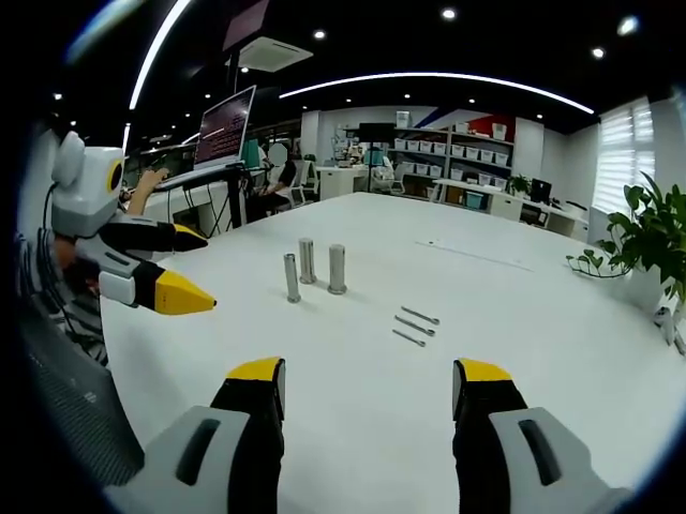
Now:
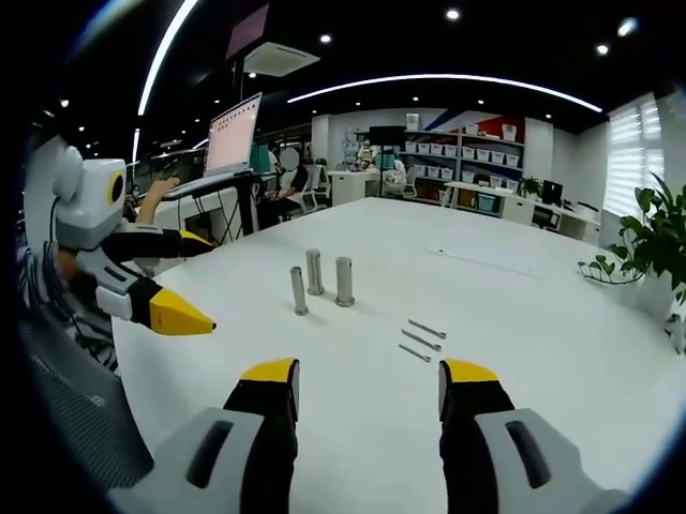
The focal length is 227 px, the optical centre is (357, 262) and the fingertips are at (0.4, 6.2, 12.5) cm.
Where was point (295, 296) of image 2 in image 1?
[288, 284]
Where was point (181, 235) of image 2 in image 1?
[175, 227]
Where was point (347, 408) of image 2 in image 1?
[342, 394]
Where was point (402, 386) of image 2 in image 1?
[397, 370]
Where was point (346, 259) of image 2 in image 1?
[340, 247]
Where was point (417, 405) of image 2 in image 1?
[413, 389]
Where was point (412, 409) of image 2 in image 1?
[408, 393]
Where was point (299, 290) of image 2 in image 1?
[292, 277]
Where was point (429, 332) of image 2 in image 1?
[422, 318]
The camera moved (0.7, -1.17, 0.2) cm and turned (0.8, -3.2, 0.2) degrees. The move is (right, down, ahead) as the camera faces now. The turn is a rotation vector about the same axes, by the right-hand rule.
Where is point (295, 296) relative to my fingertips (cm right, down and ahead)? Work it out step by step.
In image 1: (288, 284)
Lens distortion: small
With the camera's turn undone = (288, 284) rotated by (-0.8, 3.2, -0.2) degrees = (302, 287)
Shift in y = 287 - 296 = -9 px, too small to triangulate
Depth ≈ 27.9 cm
Right of the camera ≈ -7.9 cm
Down from the camera ≈ 4.4 cm
Offset = (right, down, depth) - fingertips = (-7.9, 4.4, 27.9) - (0.4, 6.2, 12.5) = (-8.3, -1.8, 15.4) cm
Would closing now pinch that exact spot? no
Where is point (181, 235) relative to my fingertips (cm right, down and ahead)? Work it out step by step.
In image 1: (175, 227)
Lens distortion: too large to triangulate
Depth ≈ 19.5 cm
Right of the camera ≈ -19.5 cm
Down from the camera ≈ -3.0 cm
Offset = (right, down, depth) - fingertips = (-19.5, -3.0, 19.5) - (0.4, 6.2, 12.5) = (-19.9, -9.2, 7.0) cm
Would closing now pinch that exact spot? no
